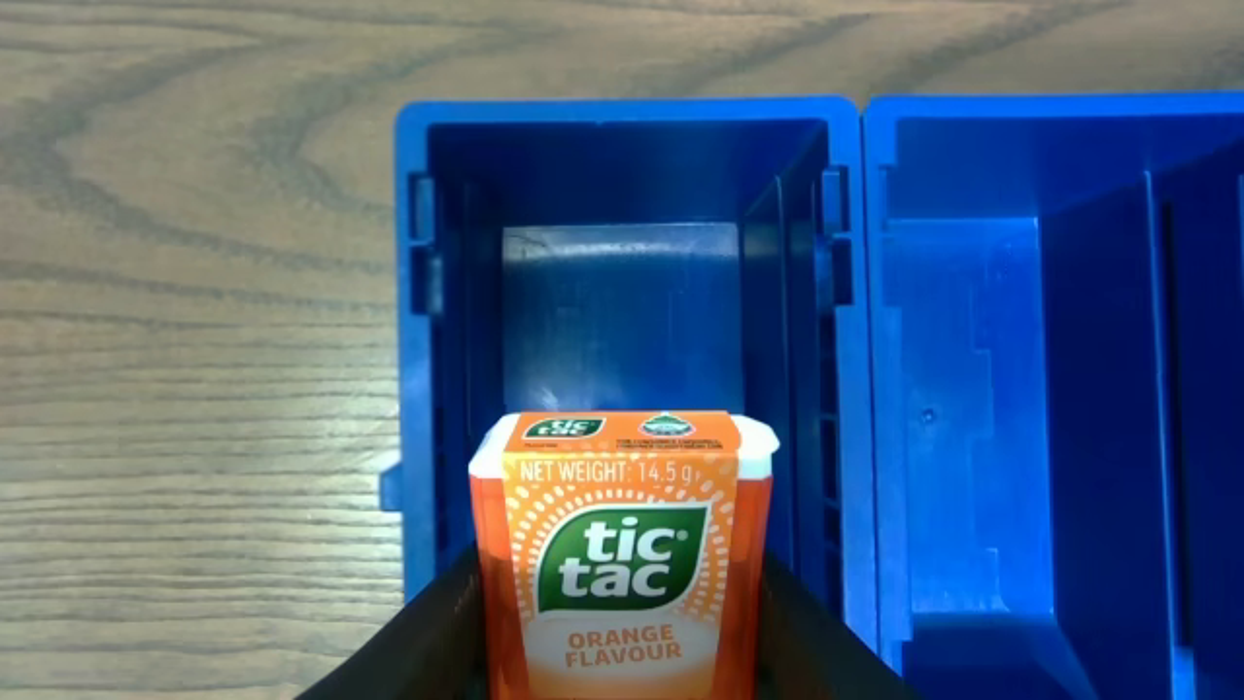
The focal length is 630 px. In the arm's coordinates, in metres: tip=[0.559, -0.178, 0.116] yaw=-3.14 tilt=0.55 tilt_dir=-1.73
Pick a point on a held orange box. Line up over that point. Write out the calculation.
Held orange box: pixel (626, 566)
Spot straight below the gripper: (610, 584)
Gap right in the image ~ 0.001 m
Gap up in the image ~ 0.008 m
Image right, in the arm's axes = (cos(yaw), sin(yaw)) = (cos(-3.14), sin(-3.14)) = (-1.000, -0.002)
Image up, in the arm's axes = (-sin(yaw), cos(yaw)) = (0.002, -1.000)
Move = gap right * image right + gap up * image up = 0.001 * (-1.000, -0.002) + 0.008 * (0.002, -1.000) = (-0.001, -0.008) m
Target = tip + move = (0.559, -0.178) + (-0.001, -0.008) = (0.558, -0.186) m
Distance to move = sqrt((-0.001)**2 + (-0.008)**2) = 0.008 m
Lined up before moving (within 0.02 m)? 0.008 < 0.02, so yes
